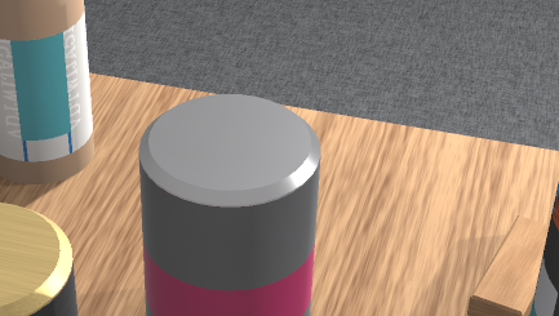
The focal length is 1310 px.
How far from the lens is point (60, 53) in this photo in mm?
638

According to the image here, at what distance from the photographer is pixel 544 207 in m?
0.677

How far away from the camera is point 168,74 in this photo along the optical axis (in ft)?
6.960

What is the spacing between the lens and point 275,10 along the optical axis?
228.9cm

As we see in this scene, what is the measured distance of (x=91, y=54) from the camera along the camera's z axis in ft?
7.089

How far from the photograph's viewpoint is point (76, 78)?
2.152 feet

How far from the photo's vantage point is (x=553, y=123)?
2.043 meters

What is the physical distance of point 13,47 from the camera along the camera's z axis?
62.8cm

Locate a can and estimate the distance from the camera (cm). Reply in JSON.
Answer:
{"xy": [229, 237], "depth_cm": 51.3}

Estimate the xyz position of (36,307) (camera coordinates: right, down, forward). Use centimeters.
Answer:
(-8.2, 5.0, 43.6)
